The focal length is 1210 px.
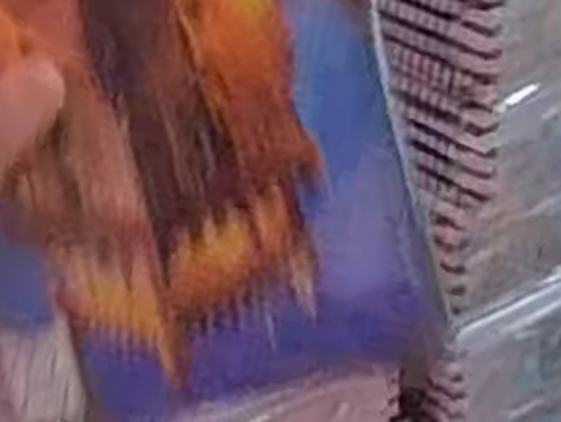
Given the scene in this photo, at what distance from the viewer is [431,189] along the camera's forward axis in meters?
0.543

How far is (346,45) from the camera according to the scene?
389 mm

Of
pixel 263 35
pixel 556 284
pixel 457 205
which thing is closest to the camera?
pixel 263 35

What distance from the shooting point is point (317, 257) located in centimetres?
39.0

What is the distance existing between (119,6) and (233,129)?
0.054 metres

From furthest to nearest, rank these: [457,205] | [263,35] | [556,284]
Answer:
1. [556,284]
2. [457,205]
3. [263,35]

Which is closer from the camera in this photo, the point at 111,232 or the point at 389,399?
the point at 111,232

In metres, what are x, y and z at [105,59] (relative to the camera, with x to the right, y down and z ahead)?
(-0.056, -0.049, 0.384)

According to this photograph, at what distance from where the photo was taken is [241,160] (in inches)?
15.18

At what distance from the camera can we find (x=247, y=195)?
0.387 meters

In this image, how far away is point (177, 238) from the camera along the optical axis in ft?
1.271

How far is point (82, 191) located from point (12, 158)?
0.97 inches

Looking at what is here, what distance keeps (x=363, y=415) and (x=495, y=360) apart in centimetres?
6.8

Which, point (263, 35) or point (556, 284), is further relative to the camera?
point (556, 284)

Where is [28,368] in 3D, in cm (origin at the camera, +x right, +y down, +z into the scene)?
(-8.1, 5.1, 38.8)

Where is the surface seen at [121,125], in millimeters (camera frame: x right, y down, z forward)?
(-51, -27, 384)

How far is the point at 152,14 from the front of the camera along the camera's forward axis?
1.259 feet

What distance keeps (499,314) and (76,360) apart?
251 millimetres

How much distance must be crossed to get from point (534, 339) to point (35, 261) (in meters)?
0.301

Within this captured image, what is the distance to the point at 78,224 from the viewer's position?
38.4 cm

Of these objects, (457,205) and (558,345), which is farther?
(558,345)

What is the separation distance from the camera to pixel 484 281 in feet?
1.843

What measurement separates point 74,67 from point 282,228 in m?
0.084
